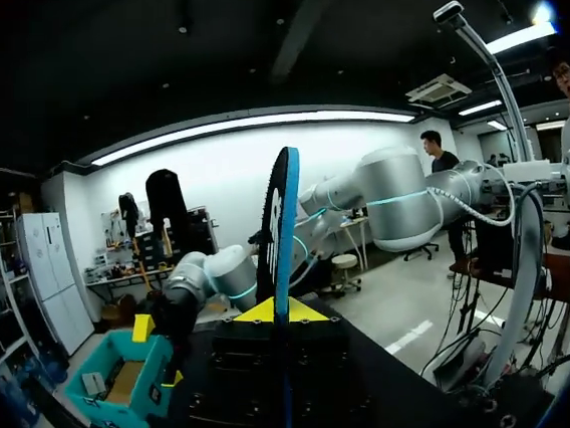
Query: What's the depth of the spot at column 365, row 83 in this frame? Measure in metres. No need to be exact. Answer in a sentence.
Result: The spot at column 365, row 83 lies at roughly 3.3 meters from the camera.
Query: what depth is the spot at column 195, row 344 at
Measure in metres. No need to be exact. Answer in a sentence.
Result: Relative to the camera, the spot at column 195, row 344 sits at a depth of 0.7 meters.
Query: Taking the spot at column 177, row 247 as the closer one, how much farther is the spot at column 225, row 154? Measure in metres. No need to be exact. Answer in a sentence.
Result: Along the optical axis, the spot at column 225, row 154 lies beyond the spot at column 177, row 247 by 0.6 meters.
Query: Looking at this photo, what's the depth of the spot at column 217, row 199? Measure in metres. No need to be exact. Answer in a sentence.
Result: From the viewpoint of this photo, the spot at column 217, row 199 is 3.1 meters away.
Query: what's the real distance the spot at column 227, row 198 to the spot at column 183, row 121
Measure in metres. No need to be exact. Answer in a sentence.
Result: The distance separating the spot at column 227, row 198 and the spot at column 183, row 121 is roughly 1.4 meters.
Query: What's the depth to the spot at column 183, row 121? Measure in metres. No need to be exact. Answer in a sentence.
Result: The camera sees the spot at column 183, row 121 at a depth of 2.6 meters.
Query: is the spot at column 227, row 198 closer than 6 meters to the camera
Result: yes
